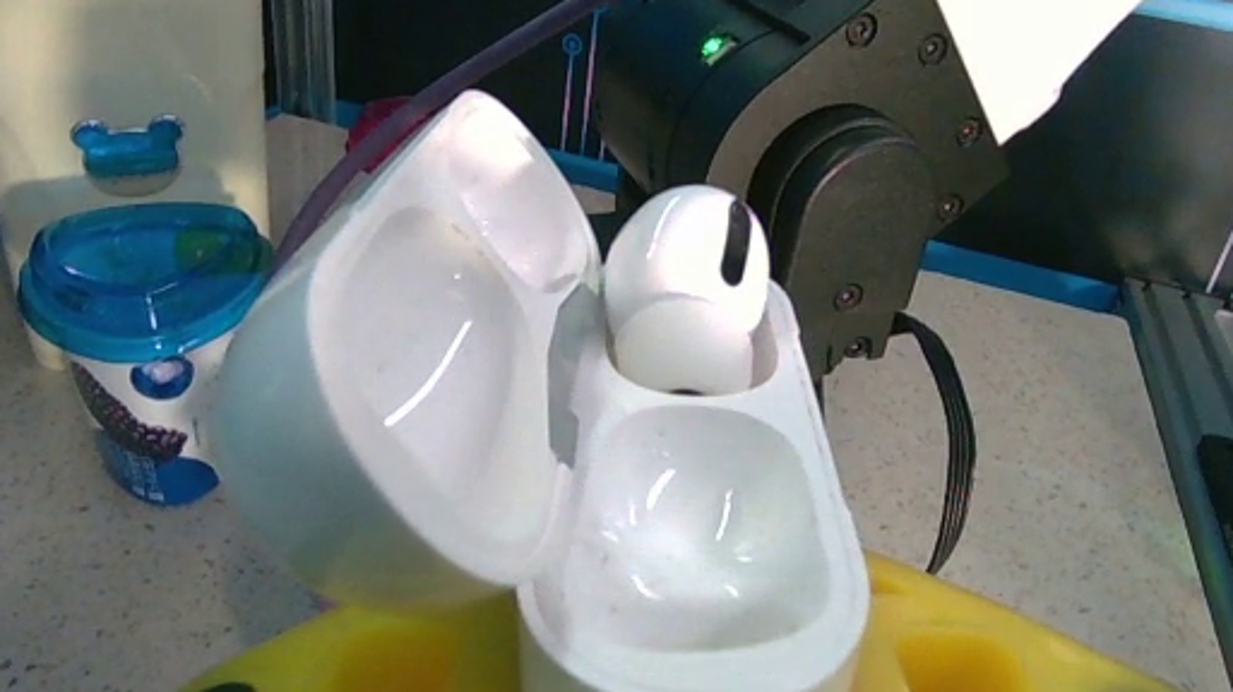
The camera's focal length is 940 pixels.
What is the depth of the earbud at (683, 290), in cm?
8.2
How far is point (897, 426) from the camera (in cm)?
52.2
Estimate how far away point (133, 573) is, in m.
0.372
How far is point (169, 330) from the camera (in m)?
0.356
